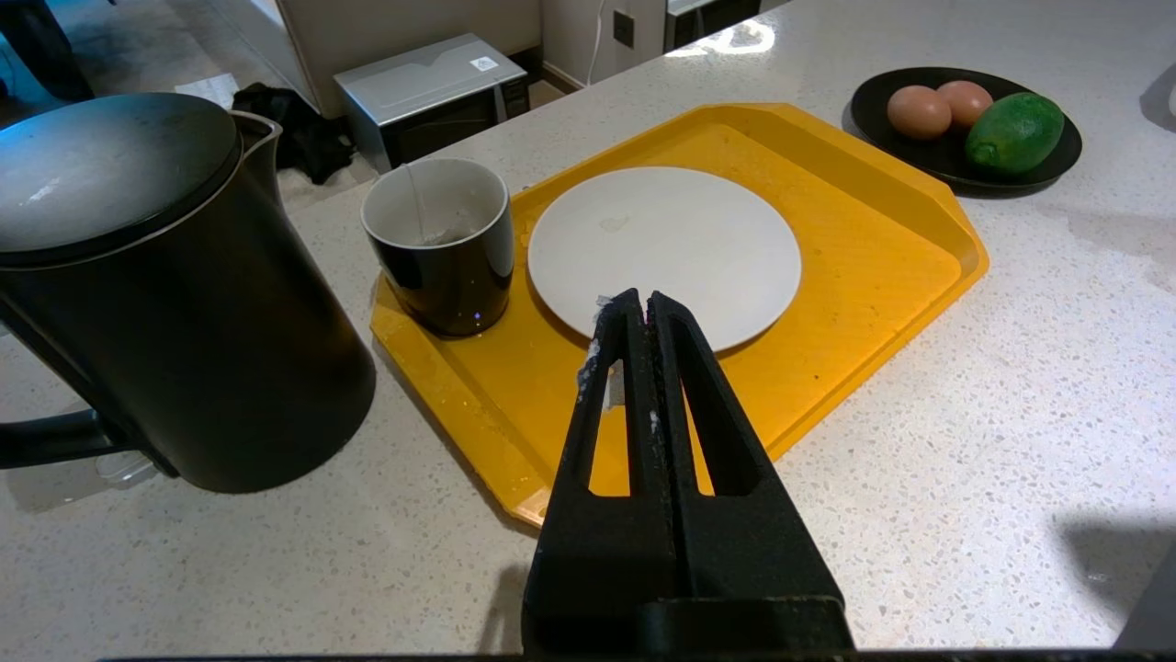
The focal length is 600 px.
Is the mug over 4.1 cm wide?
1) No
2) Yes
2
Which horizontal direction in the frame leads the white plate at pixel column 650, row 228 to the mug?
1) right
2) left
2
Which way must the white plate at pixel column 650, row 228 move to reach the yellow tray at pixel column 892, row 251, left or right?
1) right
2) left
1
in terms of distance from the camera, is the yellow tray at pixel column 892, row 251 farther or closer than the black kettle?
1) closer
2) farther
2
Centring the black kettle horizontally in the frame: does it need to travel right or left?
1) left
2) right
2
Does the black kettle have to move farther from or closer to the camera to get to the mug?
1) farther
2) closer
1
